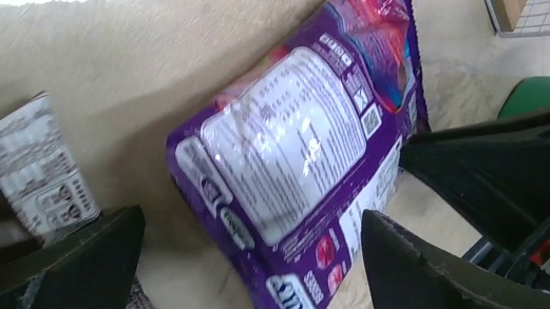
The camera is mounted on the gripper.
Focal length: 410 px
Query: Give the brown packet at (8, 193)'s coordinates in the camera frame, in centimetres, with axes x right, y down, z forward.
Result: -7.1, 1.2, 10.9
